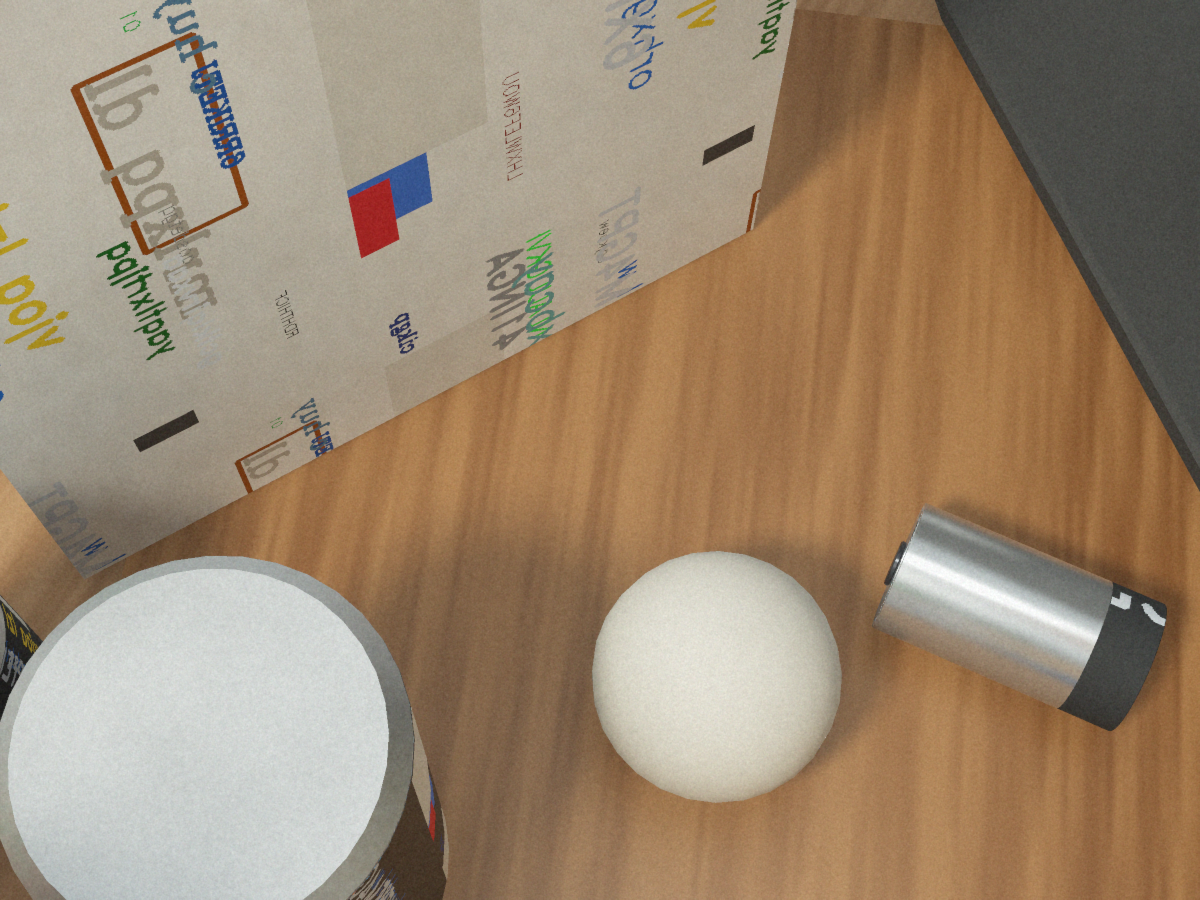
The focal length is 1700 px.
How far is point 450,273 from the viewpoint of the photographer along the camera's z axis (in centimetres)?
39.8

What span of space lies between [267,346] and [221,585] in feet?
0.278

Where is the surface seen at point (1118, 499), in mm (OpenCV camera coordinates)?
(134, 13, 440)

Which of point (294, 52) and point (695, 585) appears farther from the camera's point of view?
point (695, 585)

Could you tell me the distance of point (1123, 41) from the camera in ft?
1.599

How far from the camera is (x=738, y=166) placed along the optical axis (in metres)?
0.433

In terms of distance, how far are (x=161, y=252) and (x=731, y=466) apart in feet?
0.555

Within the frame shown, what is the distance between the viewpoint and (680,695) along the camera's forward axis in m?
0.362

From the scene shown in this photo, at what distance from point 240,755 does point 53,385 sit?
0.314 feet

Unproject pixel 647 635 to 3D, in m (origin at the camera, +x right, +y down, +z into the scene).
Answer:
(0.010, 0.040, 0.369)

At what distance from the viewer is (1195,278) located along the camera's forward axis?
1.495ft

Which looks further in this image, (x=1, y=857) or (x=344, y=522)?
(x=344, y=522)

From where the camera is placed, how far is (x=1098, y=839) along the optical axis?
1.326 ft

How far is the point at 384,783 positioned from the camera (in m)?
0.296

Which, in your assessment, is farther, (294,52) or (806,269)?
(806,269)

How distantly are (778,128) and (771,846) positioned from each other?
0.666 feet

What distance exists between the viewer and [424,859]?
1.122ft
